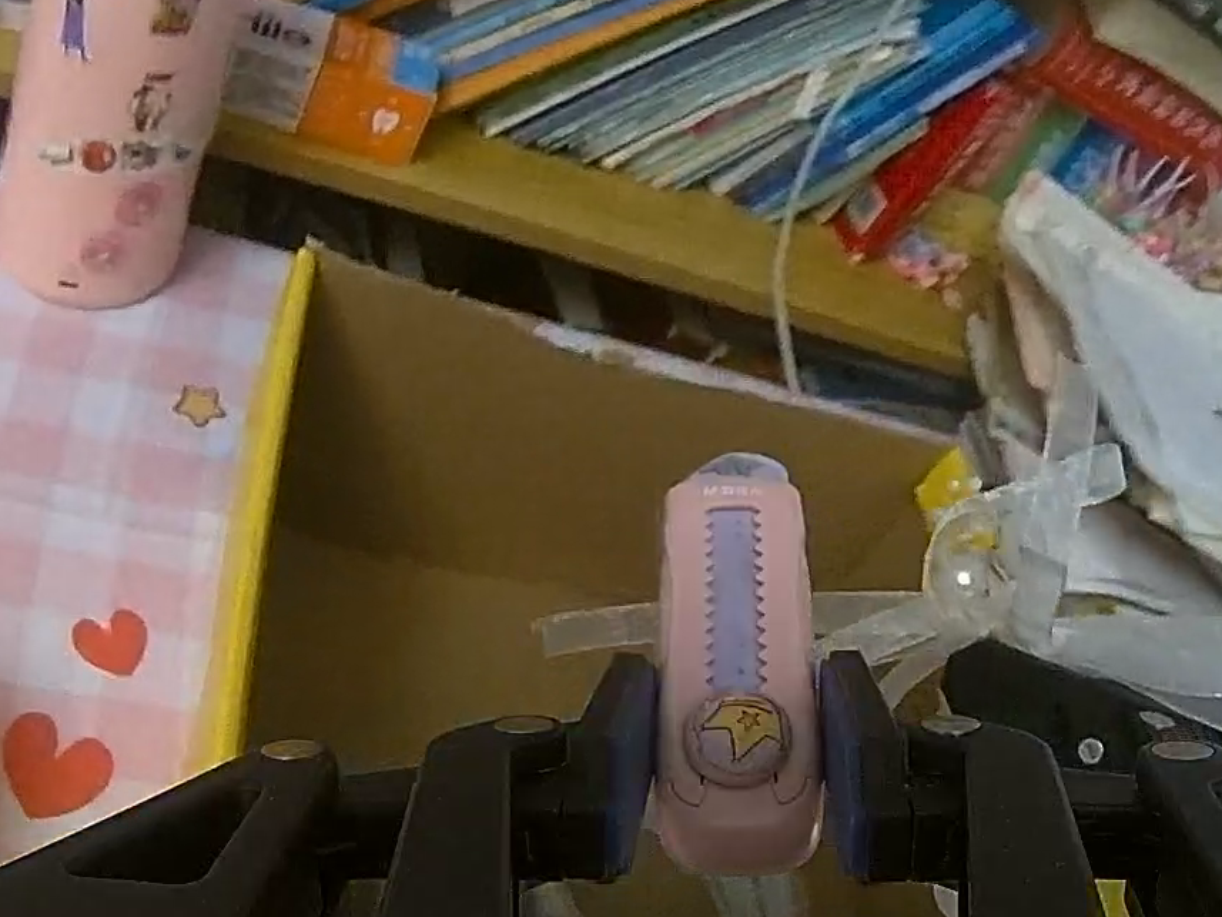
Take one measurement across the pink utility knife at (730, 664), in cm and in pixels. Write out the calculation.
Physical span: about 2.0 cm
Opposite edges: (658, 664), (813, 664)
Apparent span = 813 - 658 = 155 px
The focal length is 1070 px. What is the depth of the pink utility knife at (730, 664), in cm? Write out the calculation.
Distance from the camera = focal length * physical span / apparent span = 1070 * 2.0 / 155 = 13.8 cm
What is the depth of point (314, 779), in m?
0.086
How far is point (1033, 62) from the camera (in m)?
0.605
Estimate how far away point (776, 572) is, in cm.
14.0
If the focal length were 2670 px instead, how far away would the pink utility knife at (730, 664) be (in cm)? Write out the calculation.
Distance from the camera = focal length * physical span / apparent span = 2670 * 2.0 / 155 = 34.5 cm
